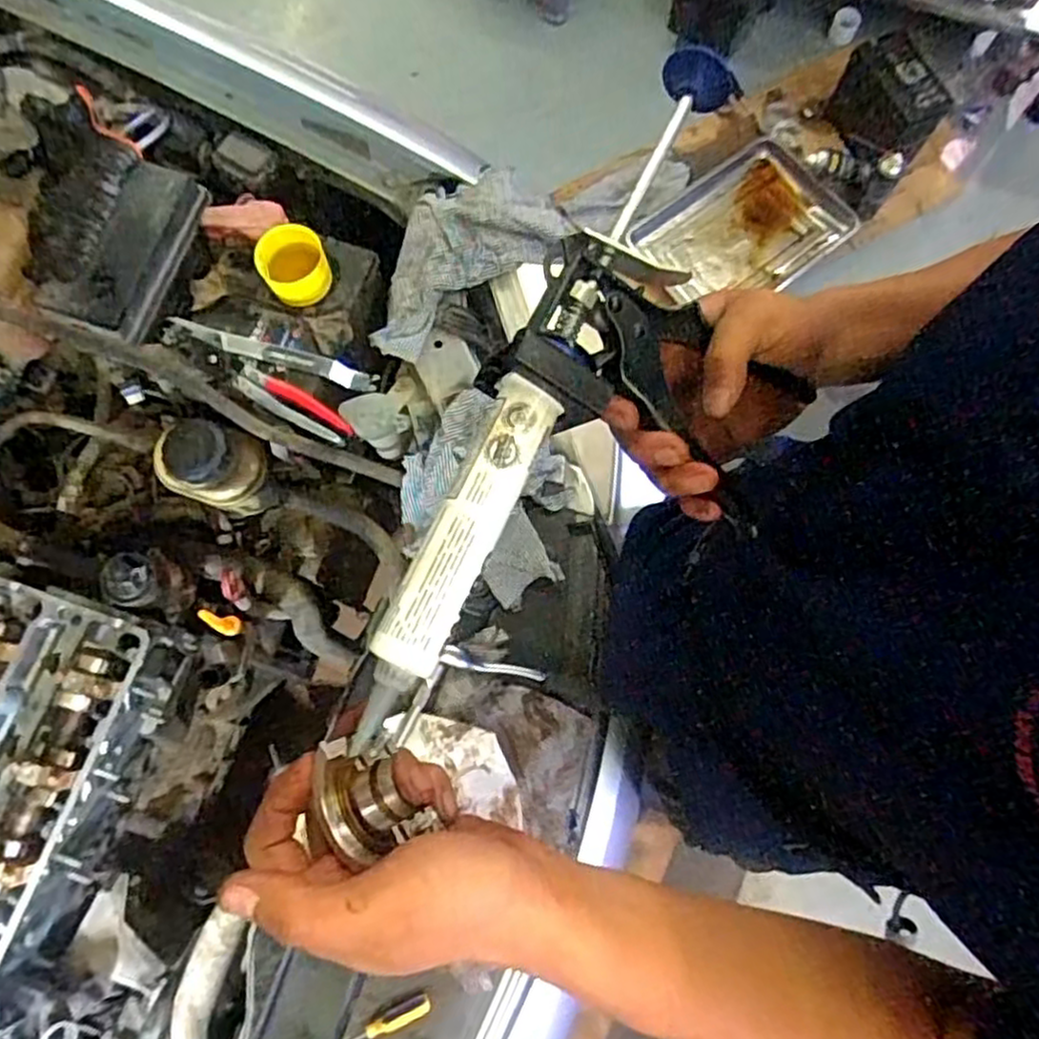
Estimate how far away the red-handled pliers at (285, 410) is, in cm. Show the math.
Edges: (234, 381), (347, 440)
Physical size across the view ≈ 13.5 cm
Size in the image = sqrt((347 - 234)^2 + (440 - 381)^2) = 127 px
Focal length ≈ 740 px
Distance = focal length * physical size / size in the image = 740 * 13.5 / 127 = 78.7 cm
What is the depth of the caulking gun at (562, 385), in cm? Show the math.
Edges: (737, 83), (352, 757)
Physical size across the view ≈ 39.7 cm
Size in the image = sqrt((737 - 352)^2 + (757 - 83)^2) = 776 px
Distance = focal length * physical size / size in the image = 740 * 39.7 / 776 = 37.9 cm
